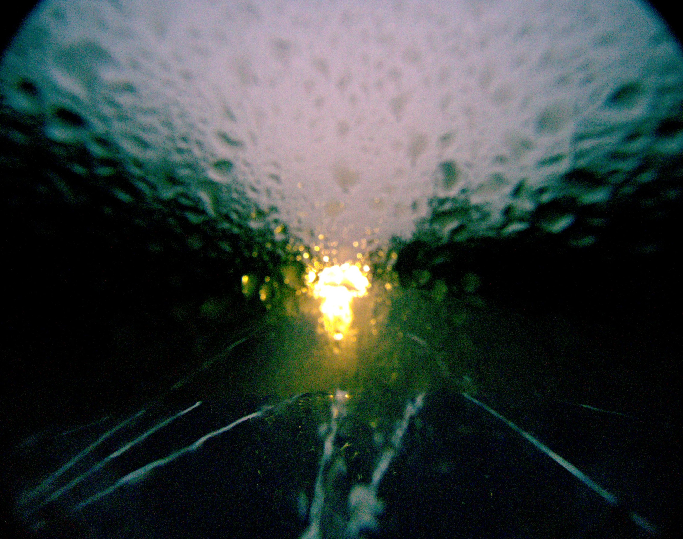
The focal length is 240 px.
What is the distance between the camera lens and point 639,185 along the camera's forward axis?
906 cm

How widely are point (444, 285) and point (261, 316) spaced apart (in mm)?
15690

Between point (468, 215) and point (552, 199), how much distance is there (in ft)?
63.7

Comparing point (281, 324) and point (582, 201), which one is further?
point (582, 201)

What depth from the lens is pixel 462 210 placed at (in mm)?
29653

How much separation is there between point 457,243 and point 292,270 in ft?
89.6

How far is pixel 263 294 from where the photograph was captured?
25.1 m

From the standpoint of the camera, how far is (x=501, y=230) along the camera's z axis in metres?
17.1

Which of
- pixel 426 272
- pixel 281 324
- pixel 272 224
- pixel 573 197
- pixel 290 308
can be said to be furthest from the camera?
pixel 272 224

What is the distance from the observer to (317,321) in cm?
780

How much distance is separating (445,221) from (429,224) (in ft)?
6.73

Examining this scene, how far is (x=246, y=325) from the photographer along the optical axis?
7792 mm

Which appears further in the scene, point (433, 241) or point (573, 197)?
point (433, 241)

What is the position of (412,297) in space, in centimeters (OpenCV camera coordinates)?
(397, 143, 1373)

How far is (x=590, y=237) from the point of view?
11456 mm

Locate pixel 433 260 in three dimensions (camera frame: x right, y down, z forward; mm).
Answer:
(11052, -1395, 29116)

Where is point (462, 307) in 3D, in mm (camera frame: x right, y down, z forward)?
(4929, 1451, 9871)

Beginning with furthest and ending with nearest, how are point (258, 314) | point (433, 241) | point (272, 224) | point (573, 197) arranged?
point (272, 224)
point (433, 241)
point (573, 197)
point (258, 314)

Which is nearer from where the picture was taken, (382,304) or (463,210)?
(382,304)

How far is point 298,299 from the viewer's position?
1468 cm

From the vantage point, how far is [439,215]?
3153cm

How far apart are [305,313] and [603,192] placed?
1467 cm

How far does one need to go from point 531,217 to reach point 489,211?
20.9 metres
